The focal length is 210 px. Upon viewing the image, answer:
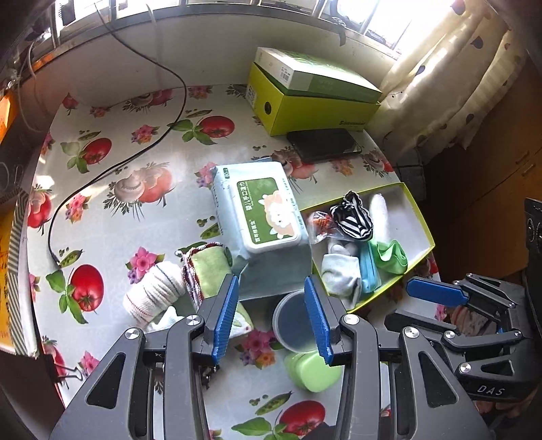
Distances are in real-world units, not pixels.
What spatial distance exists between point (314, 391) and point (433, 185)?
1056 mm

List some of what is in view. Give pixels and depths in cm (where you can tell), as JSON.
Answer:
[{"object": "white rolled cloth", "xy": [154, 293], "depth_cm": 18.9}, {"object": "yellow-green open box", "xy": [422, 225], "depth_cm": 34.7}, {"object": "cable", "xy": [119, 164]}]

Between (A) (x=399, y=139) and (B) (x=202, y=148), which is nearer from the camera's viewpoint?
(B) (x=202, y=148)

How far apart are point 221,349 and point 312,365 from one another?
0.514 ft

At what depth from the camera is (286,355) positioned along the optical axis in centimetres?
23.2

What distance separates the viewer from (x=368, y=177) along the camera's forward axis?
0.393m

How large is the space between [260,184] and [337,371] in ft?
0.773

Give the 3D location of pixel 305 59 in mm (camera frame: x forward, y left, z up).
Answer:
(302, -70, 326)

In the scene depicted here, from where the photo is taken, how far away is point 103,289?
205 mm

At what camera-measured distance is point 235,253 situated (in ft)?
0.724

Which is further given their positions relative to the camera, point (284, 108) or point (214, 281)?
point (284, 108)

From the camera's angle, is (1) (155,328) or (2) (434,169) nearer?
(1) (155,328)

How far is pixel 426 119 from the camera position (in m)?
0.391

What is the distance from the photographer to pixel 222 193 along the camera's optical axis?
23.8 cm

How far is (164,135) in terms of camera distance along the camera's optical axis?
1.046ft

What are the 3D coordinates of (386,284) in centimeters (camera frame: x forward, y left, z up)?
(28.2, -18.3, -8.9)

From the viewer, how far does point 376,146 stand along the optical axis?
44.7 cm

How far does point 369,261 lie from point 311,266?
0.092 m
